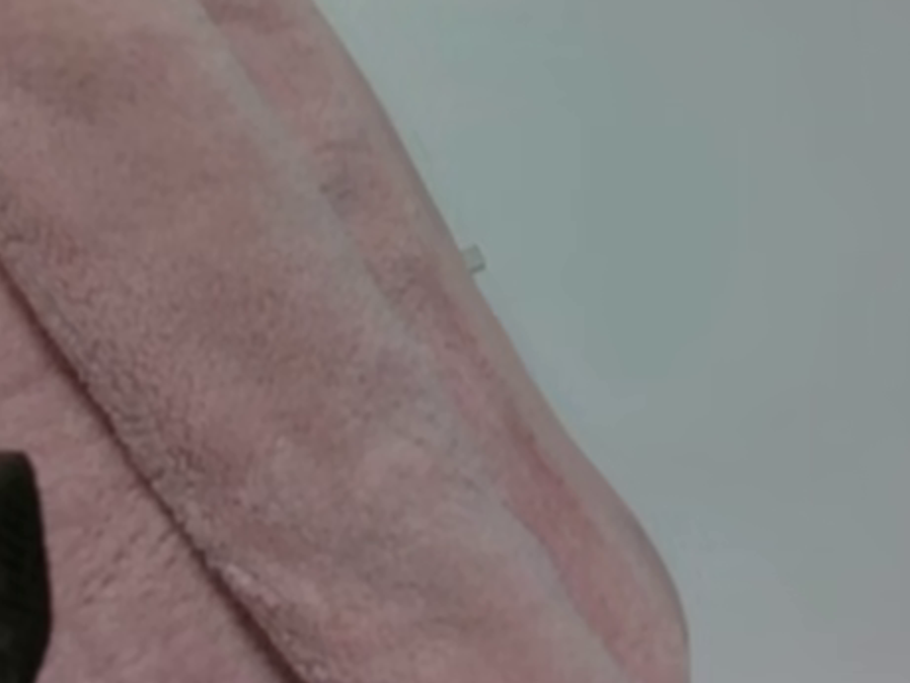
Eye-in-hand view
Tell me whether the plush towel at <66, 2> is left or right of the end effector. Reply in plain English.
It's left for the plush towel at <66, 2>.

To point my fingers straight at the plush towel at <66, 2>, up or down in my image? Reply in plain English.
Shift up, then it points at the plush towel at <66, 2>.

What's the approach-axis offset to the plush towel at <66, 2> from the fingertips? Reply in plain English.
Approx. 11.5 centimetres.

